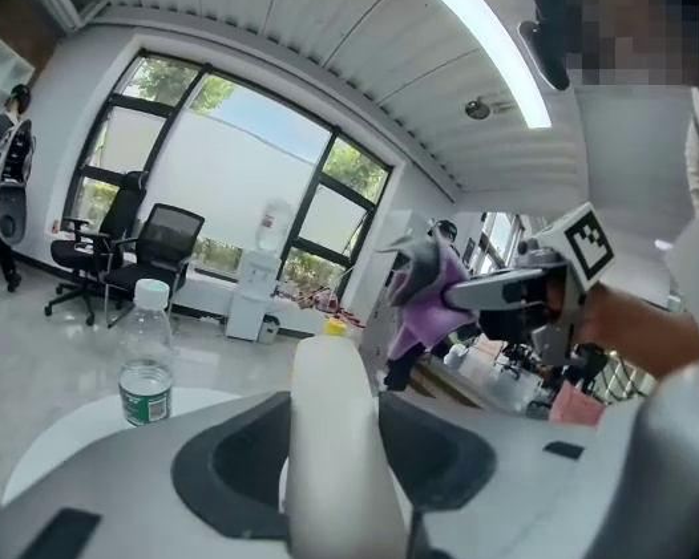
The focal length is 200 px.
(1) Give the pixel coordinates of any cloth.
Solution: (424, 295)
